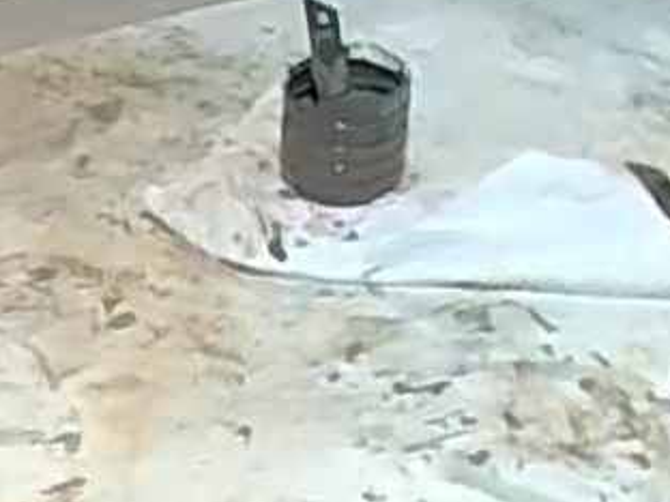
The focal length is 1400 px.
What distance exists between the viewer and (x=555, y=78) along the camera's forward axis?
0.824m

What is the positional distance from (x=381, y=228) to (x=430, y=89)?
0.129 meters

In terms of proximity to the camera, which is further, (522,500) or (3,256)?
(3,256)

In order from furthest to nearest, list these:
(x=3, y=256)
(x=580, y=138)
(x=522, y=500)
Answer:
1. (x=580, y=138)
2. (x=3, y=256)
3. (x=522, y=500)

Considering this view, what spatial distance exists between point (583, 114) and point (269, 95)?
172 mm

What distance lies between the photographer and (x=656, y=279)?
2.135 feet

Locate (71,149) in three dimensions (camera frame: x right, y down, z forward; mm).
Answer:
(-146, -56, 775)

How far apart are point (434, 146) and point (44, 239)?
0.688 ft

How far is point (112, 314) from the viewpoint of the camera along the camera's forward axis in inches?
25.56

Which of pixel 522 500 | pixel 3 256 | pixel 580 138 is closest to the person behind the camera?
pixel 522 500

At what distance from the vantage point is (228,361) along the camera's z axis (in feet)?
2.037

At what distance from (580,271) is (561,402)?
84 mm

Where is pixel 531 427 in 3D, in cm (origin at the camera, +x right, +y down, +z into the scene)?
(8.2, 7.4, 58.6)

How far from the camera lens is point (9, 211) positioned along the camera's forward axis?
0.725m

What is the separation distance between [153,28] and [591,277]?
0.358 metres

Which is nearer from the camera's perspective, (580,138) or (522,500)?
(522,500)

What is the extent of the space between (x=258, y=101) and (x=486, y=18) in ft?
0.581

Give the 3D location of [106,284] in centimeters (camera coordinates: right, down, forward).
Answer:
(-10.9, 1.6, 66.8)

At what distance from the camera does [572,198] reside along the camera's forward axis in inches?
26.50

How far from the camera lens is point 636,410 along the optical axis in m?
0.597

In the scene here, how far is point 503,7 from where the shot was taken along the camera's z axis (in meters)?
0.888

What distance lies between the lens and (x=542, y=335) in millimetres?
637
